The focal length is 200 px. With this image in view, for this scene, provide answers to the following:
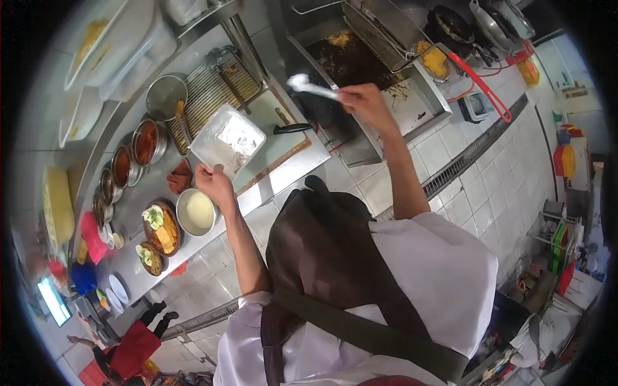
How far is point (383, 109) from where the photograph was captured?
12.73 inches

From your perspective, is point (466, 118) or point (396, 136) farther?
point (466, 118)

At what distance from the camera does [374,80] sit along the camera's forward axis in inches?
27.45

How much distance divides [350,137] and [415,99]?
659 mm

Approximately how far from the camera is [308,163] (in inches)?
25.77

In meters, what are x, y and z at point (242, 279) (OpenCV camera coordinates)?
(-0.166, 0.185, 0.416)

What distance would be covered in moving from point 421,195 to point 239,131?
490 mm

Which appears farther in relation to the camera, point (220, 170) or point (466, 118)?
point (466, 118)

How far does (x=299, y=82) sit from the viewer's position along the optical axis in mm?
363

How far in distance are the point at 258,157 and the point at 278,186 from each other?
122 millimetres

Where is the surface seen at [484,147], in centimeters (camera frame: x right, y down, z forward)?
(185.5, -58.0, 149.2)

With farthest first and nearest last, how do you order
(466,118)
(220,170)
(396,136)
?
(466,118), (220,170), (396,136)

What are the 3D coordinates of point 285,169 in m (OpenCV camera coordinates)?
(-0.096, -0.105, 0.658)

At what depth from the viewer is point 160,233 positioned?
2.147ft

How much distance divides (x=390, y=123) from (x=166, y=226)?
866 mm

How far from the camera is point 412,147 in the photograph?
1488 mm

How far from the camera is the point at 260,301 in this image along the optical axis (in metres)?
0.384

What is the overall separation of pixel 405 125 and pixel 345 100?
45.7 cm

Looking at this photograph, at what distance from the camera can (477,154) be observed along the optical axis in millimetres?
1483

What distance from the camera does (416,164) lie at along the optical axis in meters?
1.502

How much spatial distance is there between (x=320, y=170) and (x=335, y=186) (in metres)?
0.176

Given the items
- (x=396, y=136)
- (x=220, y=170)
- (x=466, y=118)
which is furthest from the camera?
(x=466, y=118)
